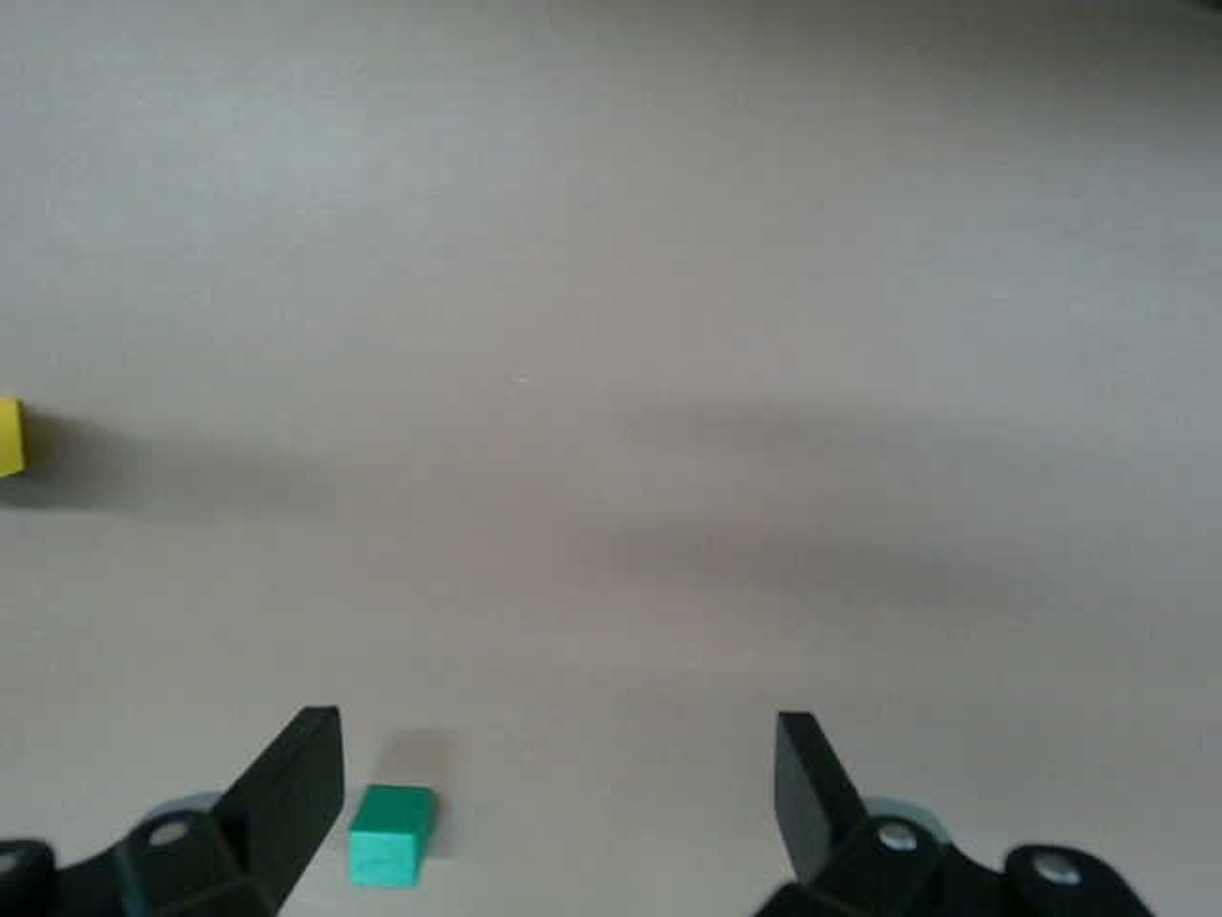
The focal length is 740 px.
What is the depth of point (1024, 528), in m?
0.530
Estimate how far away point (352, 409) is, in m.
0.495
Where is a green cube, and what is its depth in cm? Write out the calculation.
Location: (392, 826)
Edges: (348, 835), (428, 835)
Size in the image = 428 − 348 = 80 px
Real size ≈ 5.7 cm
Distance = focal length × real size ÷ size in the image = 740 × 5.7 ÷ 80 = 52.7 cm
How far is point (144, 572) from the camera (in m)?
0.520
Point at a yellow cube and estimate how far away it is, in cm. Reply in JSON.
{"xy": [10, 409], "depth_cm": 48.3}
